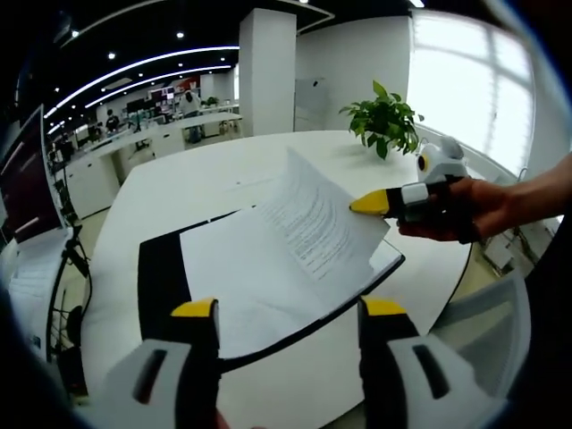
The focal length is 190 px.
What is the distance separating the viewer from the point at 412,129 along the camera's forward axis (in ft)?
2.239

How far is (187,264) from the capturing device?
30.6 centimetres

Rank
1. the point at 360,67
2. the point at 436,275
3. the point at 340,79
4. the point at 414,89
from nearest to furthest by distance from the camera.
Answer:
the point at 436,275 → the point at 414,89 → the point at 360,67 → the point at 340,79

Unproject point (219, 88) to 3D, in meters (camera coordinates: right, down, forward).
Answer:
(-2.709, -4.922, 5.845)

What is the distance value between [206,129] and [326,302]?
512.9cm

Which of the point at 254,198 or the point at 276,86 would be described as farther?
the point at 276,86

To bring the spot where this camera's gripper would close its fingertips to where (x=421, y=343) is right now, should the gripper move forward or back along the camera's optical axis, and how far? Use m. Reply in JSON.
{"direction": "back", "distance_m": 0.069}

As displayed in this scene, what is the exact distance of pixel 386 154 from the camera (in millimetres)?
726

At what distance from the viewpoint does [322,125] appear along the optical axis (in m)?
3.120

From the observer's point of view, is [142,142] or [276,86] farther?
[142,142]

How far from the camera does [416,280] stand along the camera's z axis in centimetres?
27.9

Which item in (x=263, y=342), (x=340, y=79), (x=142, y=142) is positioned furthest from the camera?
(x=142, y=142)

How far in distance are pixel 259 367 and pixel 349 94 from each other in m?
3.176

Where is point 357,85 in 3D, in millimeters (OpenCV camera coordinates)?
(1044, -1930, 2197)

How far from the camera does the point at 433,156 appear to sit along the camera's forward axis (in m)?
0.191

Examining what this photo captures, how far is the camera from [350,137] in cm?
120.2

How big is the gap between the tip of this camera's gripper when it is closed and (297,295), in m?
0.159

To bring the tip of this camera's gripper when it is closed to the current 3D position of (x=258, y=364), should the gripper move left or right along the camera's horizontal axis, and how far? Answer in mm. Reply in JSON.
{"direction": "left", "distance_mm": 41}

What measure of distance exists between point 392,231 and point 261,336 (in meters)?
0.361

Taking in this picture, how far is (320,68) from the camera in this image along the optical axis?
2578mm

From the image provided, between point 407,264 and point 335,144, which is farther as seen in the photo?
point 335,144

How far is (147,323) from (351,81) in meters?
3.247

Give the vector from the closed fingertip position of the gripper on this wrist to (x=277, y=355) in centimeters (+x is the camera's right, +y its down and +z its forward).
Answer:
(-1.7, 12.4, 7.7)

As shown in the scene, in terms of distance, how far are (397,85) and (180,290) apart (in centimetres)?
282.6

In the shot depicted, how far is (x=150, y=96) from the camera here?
10.406 feet

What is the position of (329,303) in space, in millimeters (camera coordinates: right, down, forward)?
(60, 131, 248)

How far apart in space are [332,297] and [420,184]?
0.647 feet
